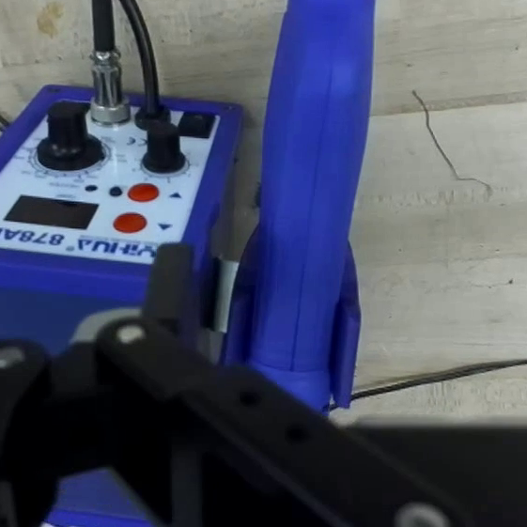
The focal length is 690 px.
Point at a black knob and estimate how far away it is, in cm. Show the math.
Location: (69, 150)
Edges: (70, 101), (70, 170)
Size in the image = 170 - 101 = 69 px
True size ≈ 2.8 cm
Depth = focal length * true size / size in the image = 690 * 2.8 / 69 = 28.0 cm
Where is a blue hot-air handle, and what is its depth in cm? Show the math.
Location: (319, 94)
Edges: (261, 180), (355, 193)
Size in the image = sqrt((355 - 261)^2 + (193 - 180)^2) = 95 px
True size ≈ 3.5 cm
Depth = focal length * true size / size in the image = 690 * 3.5 / 95 = 25.4 cm
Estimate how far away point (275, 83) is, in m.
0.246
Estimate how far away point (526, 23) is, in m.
0.301
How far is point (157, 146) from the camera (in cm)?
27.7
